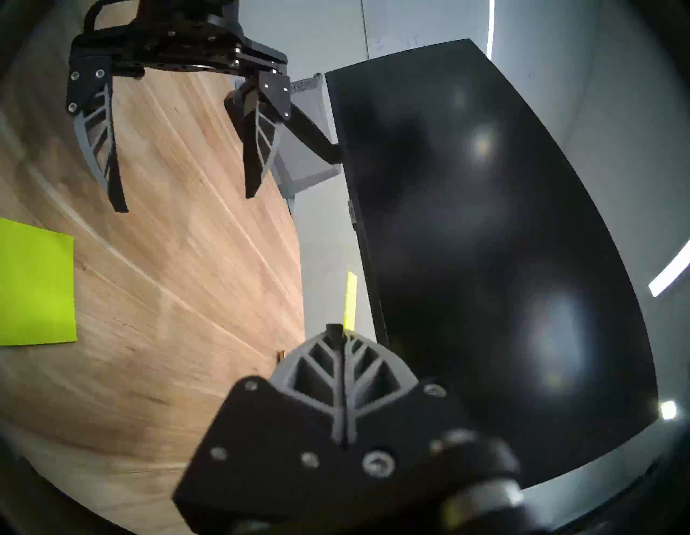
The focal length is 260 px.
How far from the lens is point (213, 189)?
1.321ft

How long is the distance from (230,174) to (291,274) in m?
0.36

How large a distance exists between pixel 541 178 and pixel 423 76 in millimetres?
321

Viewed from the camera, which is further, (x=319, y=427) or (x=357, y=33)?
(x=357, y=33)

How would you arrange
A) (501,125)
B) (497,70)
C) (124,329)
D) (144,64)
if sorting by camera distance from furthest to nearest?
(497,70) → (501,125) → (124,329) → (144,64)

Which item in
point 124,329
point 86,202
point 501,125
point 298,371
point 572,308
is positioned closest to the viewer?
point 298,371

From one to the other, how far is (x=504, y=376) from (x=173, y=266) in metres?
0.40

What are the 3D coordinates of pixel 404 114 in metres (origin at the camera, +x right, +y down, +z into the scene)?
(0.119, -0.274, 0.468)

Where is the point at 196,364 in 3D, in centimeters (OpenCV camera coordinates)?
(-16.9, 12.0, 28.7)

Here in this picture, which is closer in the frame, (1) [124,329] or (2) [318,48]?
(1) [124,329]

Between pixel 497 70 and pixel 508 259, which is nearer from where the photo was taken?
pixel 508 259

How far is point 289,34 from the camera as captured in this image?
138.6 cm

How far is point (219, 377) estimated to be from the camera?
1.071 ft

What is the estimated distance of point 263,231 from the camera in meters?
0.59

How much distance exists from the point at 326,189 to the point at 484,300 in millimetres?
2226

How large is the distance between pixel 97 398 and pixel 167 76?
0.39m

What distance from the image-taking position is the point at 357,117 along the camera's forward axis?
494mm

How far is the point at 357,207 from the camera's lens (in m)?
0.42

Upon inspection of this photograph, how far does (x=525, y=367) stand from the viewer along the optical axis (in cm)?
27.8

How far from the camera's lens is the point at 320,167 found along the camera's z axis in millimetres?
1216

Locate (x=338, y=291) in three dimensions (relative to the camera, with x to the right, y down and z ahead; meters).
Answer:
(-0.025, 0.335, 2.896)

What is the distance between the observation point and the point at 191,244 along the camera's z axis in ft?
1.06

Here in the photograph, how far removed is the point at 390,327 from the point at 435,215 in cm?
17.5
